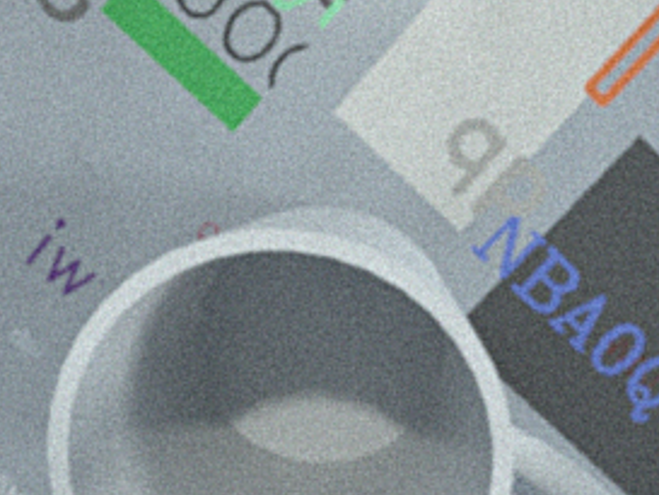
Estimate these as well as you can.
[request] Say how far the mug at column 302, row 450 is from the surface at column 597, row 199. (Unit: mm)
[reply] 101 millimeters
[request] For this image, determine the depth of the surface at column 35, row 129. (Unit: mm)
[reply] 211 millimeters
[request] what depth is the mug at column 302, row 450 at
(Unit: mm)
[reply] 209 millimeters
[request] So how far away from us is the surface at column 464, row 13 in this picture, in mm?
[reply] 201 millimeters
[request] Depth reading at the surface at column 25, row 269, in mm?
[reply] 214 millimeters
